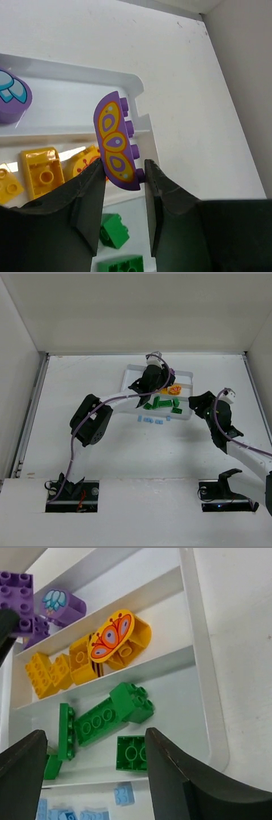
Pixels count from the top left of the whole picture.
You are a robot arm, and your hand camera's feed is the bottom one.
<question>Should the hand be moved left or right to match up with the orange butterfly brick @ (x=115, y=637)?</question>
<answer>Right.</answer>
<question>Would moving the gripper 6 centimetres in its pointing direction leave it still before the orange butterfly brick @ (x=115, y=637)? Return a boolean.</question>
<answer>True</answer>
